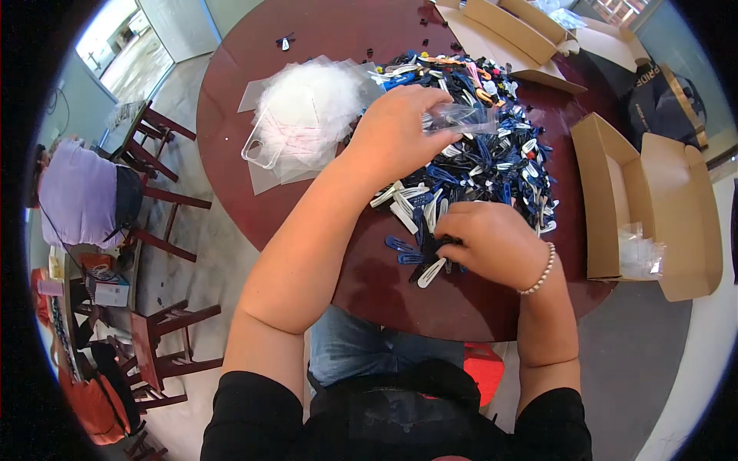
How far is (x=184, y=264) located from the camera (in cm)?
97.0

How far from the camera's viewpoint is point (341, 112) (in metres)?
0.302

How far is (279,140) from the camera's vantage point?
0.968 feet

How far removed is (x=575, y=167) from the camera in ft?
1.210

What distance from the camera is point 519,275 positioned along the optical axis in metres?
0.196

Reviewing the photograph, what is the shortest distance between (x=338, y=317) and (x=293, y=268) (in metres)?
0.318

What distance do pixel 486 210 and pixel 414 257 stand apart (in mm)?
117

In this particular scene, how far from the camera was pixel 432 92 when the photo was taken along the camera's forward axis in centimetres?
20.4

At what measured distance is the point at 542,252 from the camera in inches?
7.57

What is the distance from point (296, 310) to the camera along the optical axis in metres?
0.227

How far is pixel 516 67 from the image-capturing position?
0.440 m

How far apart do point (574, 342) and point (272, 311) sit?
37.1 centimetres

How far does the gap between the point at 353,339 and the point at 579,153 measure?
616 mm

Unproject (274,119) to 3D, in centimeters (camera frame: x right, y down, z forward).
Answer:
(-17.3, -16.7, 29.6)

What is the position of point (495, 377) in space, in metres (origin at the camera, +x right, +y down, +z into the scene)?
(0.477, 0.656, 0.835)

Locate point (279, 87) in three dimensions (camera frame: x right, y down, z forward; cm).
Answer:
(-17.4, -22.8, 29.3)
